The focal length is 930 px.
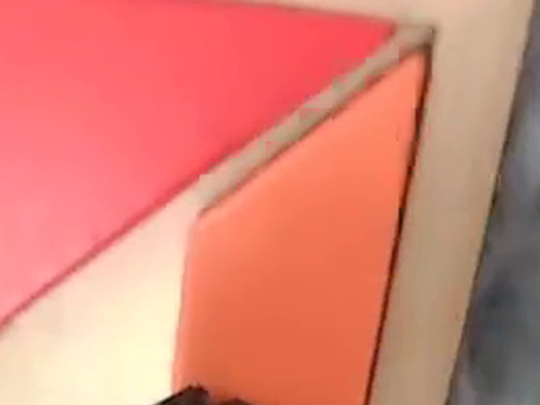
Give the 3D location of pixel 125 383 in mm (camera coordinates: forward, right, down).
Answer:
(129, -20, 25)

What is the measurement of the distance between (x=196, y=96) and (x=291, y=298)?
27 mm

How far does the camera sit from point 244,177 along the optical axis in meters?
0.117

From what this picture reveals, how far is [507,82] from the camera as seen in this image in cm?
11.0

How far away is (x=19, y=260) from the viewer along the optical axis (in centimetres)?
11.8

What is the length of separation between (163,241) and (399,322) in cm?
3.3

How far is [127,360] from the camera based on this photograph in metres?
0.128

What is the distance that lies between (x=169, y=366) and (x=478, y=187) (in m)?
0.048

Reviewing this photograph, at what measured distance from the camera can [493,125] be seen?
111 mm

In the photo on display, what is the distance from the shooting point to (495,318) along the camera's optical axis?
12.2 centimetres

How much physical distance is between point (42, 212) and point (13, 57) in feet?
0.062

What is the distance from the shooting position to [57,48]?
0.365 feet

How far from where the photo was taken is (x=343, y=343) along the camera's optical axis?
0.118 metres

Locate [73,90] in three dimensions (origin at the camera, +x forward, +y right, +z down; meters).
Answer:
(0.112, -0.023, -0.013)

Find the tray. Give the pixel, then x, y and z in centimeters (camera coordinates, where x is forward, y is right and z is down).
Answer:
[474, 192], at (11.3, 2.5, -0.1)
